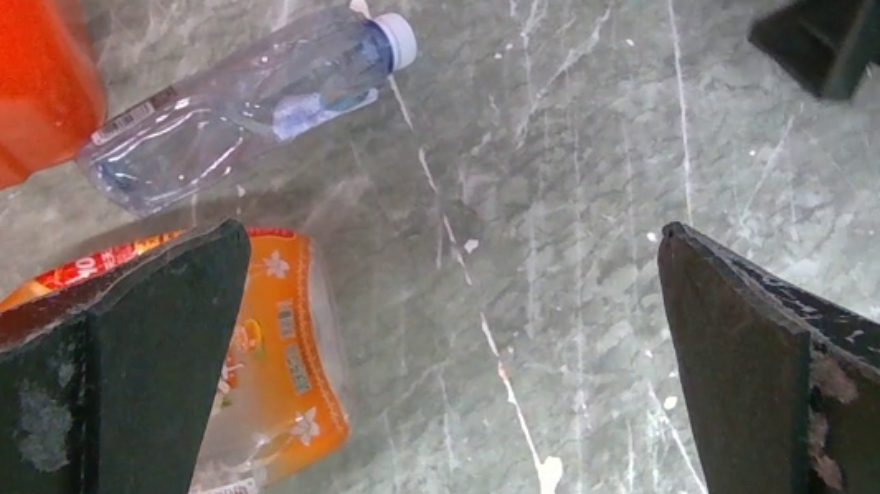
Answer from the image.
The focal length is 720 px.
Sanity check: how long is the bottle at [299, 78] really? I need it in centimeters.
17.7

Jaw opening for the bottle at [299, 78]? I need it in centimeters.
5.0

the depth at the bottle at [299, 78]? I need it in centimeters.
36.3

